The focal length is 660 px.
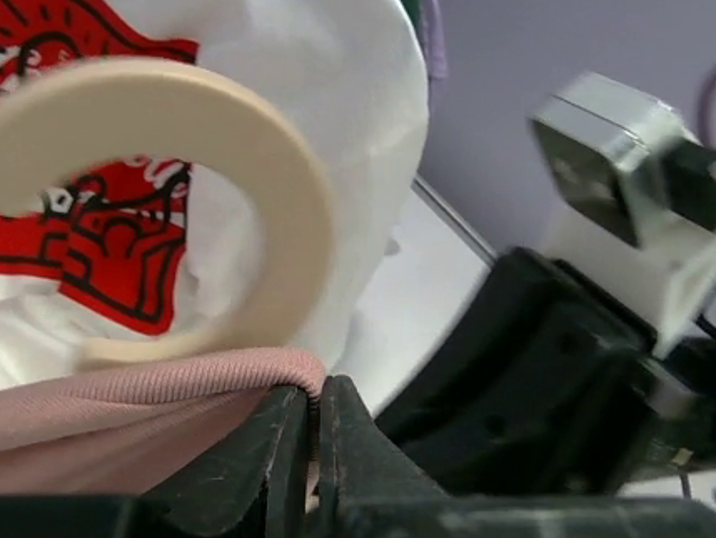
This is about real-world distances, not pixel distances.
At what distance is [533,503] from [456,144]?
2.679 ft

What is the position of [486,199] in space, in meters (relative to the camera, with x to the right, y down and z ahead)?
(0.160, -0.085, 0.826)

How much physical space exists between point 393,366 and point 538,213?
0.928 ft

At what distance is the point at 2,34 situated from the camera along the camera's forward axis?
50.0 centimetres

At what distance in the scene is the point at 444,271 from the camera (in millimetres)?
750

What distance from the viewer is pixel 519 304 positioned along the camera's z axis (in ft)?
0.685

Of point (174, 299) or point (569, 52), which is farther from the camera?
point (569, 52)

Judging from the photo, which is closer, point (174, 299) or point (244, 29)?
point (244, 29)

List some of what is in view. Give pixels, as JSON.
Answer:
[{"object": "hanger", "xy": [297, 223]}]

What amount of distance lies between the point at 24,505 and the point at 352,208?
40.7 cm

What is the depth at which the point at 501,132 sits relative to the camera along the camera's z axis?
2.555ft

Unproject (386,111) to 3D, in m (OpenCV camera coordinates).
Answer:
(0.017, -0.094, 0.401)

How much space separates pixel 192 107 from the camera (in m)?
0.103

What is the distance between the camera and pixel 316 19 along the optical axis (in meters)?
0.389

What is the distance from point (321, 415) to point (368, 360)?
51.4 cm

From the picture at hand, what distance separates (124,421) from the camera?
13.8 cm

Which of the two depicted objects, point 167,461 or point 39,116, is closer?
point 39,116

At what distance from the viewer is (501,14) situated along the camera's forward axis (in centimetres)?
72.6
